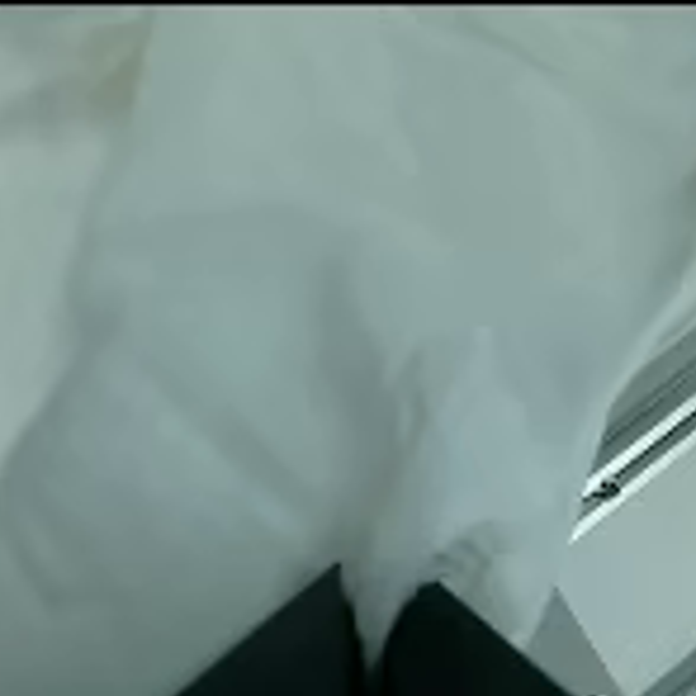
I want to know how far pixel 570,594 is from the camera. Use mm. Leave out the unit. 451
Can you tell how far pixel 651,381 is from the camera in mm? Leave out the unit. 446
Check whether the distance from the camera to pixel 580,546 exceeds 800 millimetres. no
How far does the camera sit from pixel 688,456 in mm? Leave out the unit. 460
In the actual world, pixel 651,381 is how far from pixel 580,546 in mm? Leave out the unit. 71
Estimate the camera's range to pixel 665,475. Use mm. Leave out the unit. 457
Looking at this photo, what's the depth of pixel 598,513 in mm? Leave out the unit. 441
